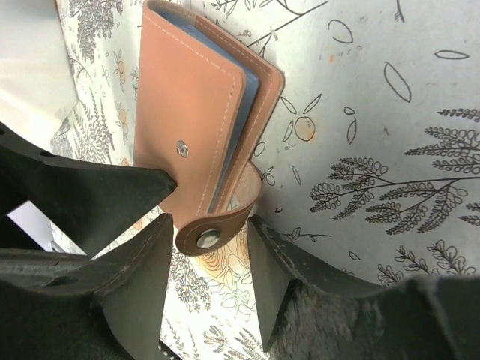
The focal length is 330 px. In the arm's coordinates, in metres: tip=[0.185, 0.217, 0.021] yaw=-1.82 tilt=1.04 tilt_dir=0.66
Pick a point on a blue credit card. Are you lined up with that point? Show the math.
Blue credit card: at (252, 80)
Where the gripper would land if lowered straight down: (235, 215)
Gap right in the image ≈ 0.014 m
Gap up in the image ≈ 0.062 m
Image right, in the arm's axes = (cos(yaw), sin(yaw)) = (cos(-1.82), sin(-1.82)) = (-0.247, -0.969)
Image up, in the arm's axes = (-sin(yaw), cos(yaw)) = (0.969, -0.247)
Move = gap right × image right + gap up × image up = 0.014 × (-0.247, -0.969) + 0.062 × (0.969, -0.247) = (0.057, -0.029) m
Goal = tip + move = (0.185, 0.217) + (0.057, -0.029) = (0.242, 0.188) m
Distance to move = √(0.057² + (-0.029)²) = 0.064 m
Lined up (within 0.02 m)? 0.064 ≥ 0.02, so no
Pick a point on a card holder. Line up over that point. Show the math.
Card holder: at (194, 80)
Where the gripper would land if lowered straight down: (235, 215)
Gap right in the image ≈ -0.007 m
Gap up in the image ≈ 0.062 m
Image right, in the arm's axes = (cos(yaw), sin(yaw)) = (cos(-1.82), sin(-1.82)) = (-0.247, -0.969)
Image up, in the arm's axes = (-sin(yaw), cos(yaw)) = (0.969, -0.247)
Move = gap right × image right + gap up × image up = -0.007 × (-0.247, -0.969) + 0.062 × (0.969, -0.247) = (0.062, -0.009) m
Goal = tip + move = (0.185, 0.217) + (0.062, -0.009) = (0.247, 0.208) m
Distance to move = √(0.062² + (-0.009)²) = 0.063 m
Already lined up (within 0.02 m)? 0.063 ≥ 0.02, so no
